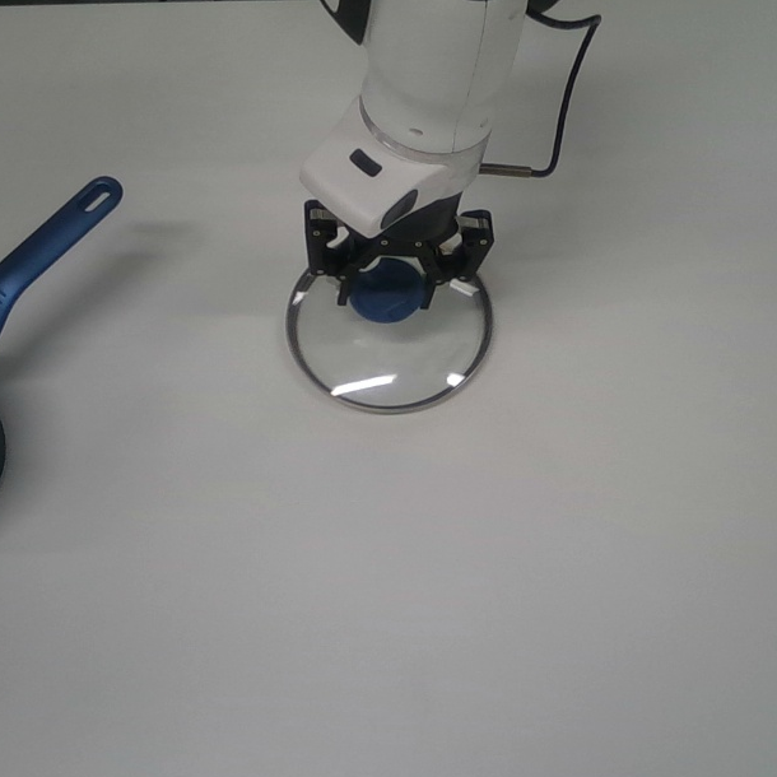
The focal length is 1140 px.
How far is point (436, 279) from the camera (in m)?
0.88
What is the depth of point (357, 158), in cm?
71.1
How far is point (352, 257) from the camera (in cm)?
84.7
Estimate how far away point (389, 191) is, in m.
0.70
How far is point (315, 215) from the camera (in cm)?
81.7
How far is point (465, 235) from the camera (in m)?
0.85
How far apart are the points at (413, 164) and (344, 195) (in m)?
0.05
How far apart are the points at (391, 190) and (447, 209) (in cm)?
8.4
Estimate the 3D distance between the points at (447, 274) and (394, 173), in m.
0.19
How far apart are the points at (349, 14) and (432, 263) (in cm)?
21.7
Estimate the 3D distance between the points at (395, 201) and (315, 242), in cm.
13.9
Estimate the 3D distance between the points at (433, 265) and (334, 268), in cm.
7.6
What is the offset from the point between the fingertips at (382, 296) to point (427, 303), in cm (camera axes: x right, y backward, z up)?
3.6, 0.6, -0.7
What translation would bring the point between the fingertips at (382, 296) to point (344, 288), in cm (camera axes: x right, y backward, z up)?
-2.7, 3.5, 0.2
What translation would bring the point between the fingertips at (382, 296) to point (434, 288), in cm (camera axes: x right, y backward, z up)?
4.3, 1.7, 0.4
